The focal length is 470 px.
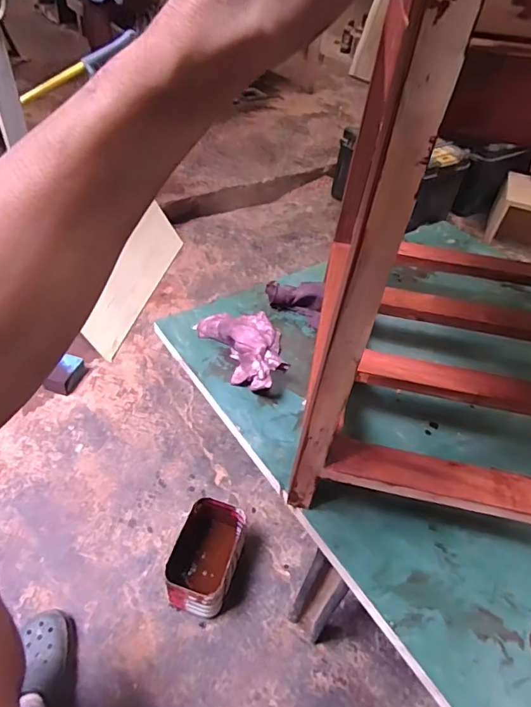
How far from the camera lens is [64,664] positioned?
77.0 centimetres

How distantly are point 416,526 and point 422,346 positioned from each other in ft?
1.05

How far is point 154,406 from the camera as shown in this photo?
46.17 inches

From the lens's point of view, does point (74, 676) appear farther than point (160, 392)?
No

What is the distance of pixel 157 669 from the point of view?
79.3cm

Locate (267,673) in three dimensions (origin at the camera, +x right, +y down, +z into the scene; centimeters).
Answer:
(0.2, 54.2, 79.8)

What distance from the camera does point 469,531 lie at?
1.656ft

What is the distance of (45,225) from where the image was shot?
18.5cm

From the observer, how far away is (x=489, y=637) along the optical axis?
43.4cm

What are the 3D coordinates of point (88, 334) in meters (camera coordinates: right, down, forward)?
(-0.470, -0.051, 1.222)

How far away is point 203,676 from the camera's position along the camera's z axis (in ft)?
2.58

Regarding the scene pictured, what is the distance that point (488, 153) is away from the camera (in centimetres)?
183.4

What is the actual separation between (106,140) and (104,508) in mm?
942

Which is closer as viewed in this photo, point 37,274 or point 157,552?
point 37,274

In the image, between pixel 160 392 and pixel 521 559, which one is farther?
pixel 160 392

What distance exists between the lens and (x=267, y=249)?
175.2cm

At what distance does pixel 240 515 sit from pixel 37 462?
1.609 feet

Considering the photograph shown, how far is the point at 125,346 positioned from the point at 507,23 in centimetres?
119.4

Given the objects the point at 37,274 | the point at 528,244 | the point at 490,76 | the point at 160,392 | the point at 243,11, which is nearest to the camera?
the point at 243,11

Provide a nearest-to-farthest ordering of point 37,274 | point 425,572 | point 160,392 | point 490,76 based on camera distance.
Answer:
point 37,274
point 490,76
point 425,572
point 160,392

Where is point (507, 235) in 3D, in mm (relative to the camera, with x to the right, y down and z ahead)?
(931, -456, 1847)

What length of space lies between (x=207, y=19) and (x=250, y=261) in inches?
59.62

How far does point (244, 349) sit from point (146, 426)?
0.60m
